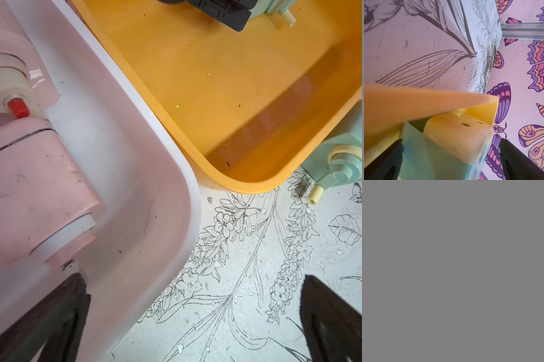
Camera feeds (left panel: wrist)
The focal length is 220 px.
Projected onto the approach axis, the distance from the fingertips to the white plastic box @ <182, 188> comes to 68 mm.
